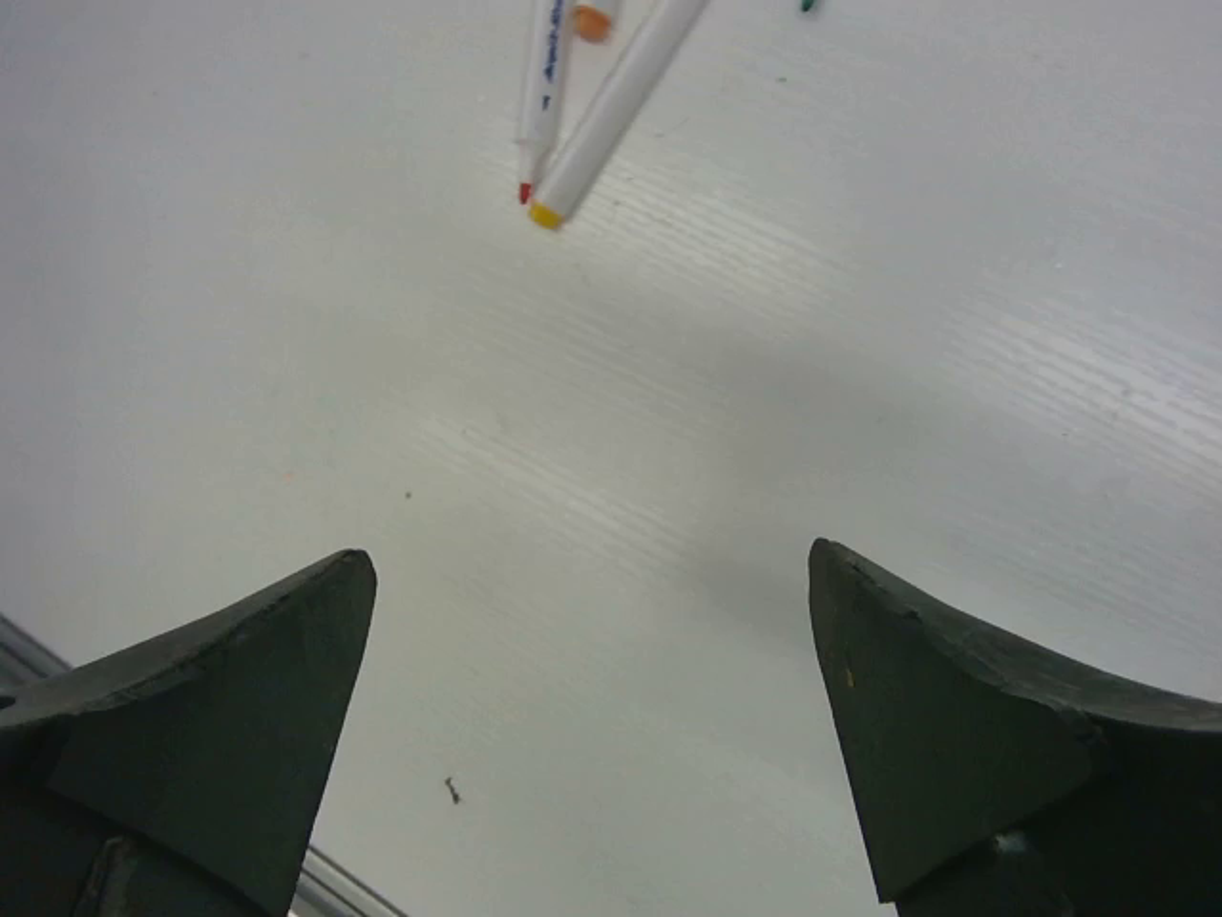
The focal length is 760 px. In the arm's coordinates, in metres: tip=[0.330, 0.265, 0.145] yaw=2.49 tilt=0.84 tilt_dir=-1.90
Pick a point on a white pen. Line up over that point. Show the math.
White pen: pixel (655, 42)
Going straight down, the gripper lands at: (712, 490)
Offset right in the picture ≈ -0.016 m
Offset up in the picture ≈ 0.145 m
Picture right, in the arm's axes = (cos(yaw), sin(yaw)) = (cos(2.49), sin(2.49)) = (-0.795, 0.606)
Picture up, in the arm's axes = (-sin(yaw), cos(yaw)) = (-0.606, -0.795)
Move = offset right × picture right + offset up × picture up = -0.016 × (-0.795, 0.606) + 0.145 × (-0.606, -0.795) = (-0.075, -0.125) m
Target = tip + move = (0.330, 0.265) + (-0.075, -0.125) = (0.255, 0.140) m
Distance to move = √((-0.075)² + (-0.125)²) = 0.146 m
Lined up before the move (within 0.02 m)? 0.146 ≥ 0.02, so no
